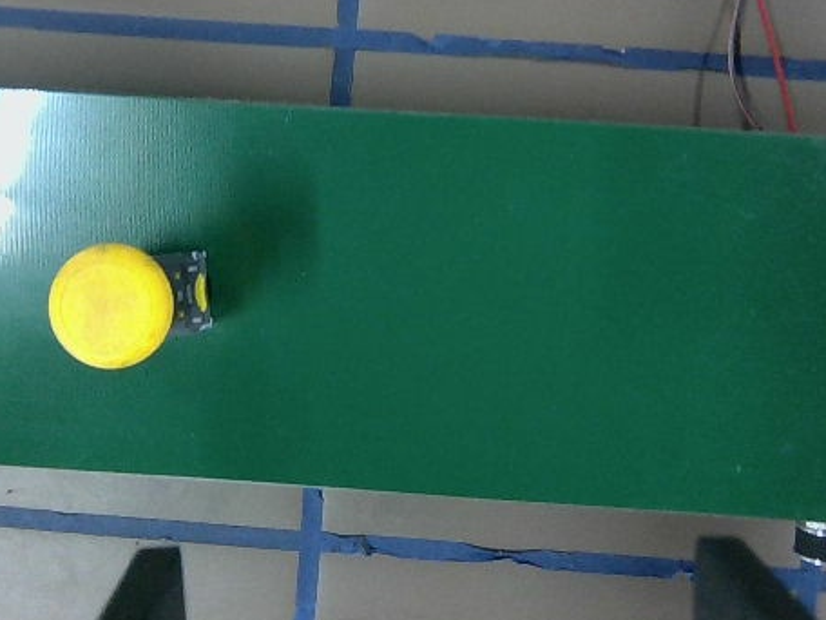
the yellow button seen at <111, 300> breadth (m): 0.04
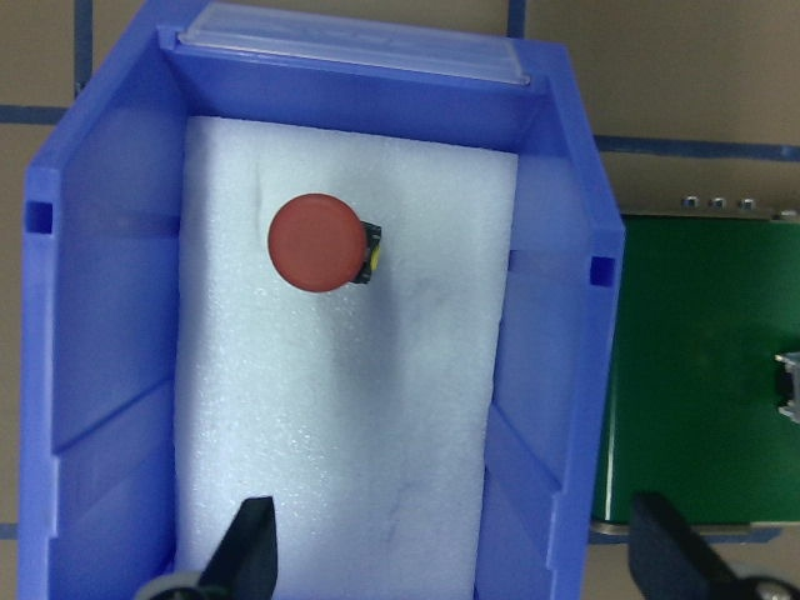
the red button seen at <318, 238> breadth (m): 0.04
